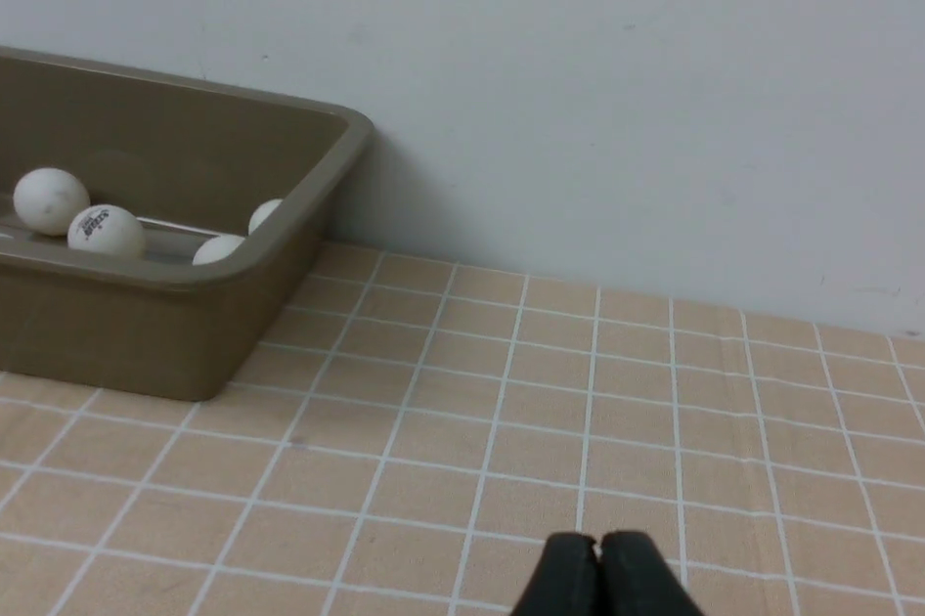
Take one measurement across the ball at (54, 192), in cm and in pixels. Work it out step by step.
Actual span ≈ 3.9 cm
Endpoints: (27, 225), (70, 173)
Span in pixels = √((70 - 27)² + (225 - 173)²) = 67 px
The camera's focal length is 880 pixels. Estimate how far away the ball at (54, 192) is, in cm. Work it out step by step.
Depth = focal length · actual span / span in pixels = 880 · 3.9 / 67 = 51.2 cm
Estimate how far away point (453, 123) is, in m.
0.55
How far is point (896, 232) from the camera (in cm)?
55.0
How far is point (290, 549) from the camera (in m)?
0.37
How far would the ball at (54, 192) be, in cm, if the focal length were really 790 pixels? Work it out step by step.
Depth = focal length · actual span / span in pixels = 790 · 3.9 / 67 = 46.0 cm
